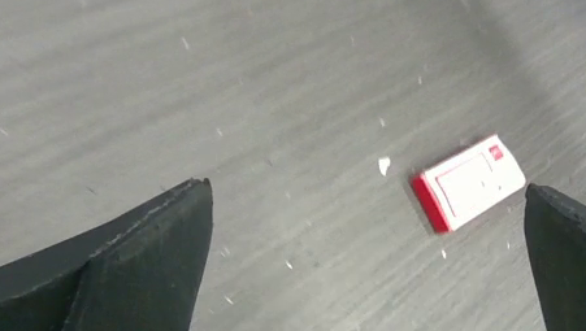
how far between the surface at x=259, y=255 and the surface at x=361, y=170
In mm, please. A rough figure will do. 78 mm.
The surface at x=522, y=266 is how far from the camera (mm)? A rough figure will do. 345 mm.
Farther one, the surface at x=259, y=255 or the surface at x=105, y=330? The surface at x=259, y=255.
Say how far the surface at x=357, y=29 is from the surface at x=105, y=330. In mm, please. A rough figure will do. 295 mm.
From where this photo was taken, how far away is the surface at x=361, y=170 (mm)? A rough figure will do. 329 mm.
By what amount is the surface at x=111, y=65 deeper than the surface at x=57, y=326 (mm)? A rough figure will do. 217 mm.
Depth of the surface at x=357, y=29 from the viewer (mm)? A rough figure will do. 359 mm.
